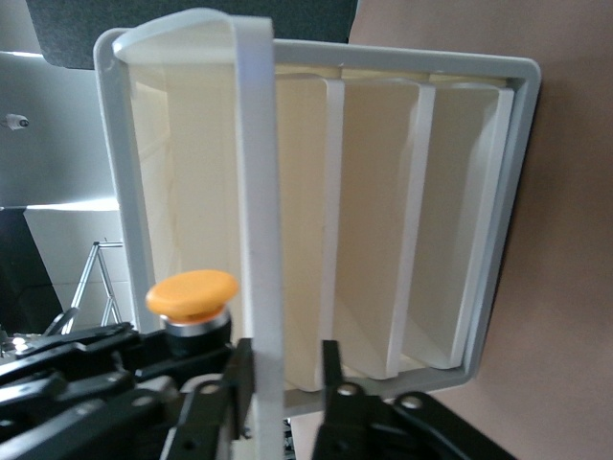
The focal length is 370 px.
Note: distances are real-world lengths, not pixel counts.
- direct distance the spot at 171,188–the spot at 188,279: 10.3 centimeters
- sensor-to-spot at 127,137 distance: 21.3 centimeters
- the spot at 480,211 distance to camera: 30.3 centimeters
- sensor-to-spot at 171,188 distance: 27.7 centimeters
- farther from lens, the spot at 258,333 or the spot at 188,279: the spot at 188,279
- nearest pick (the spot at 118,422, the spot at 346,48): the spot at 118,422
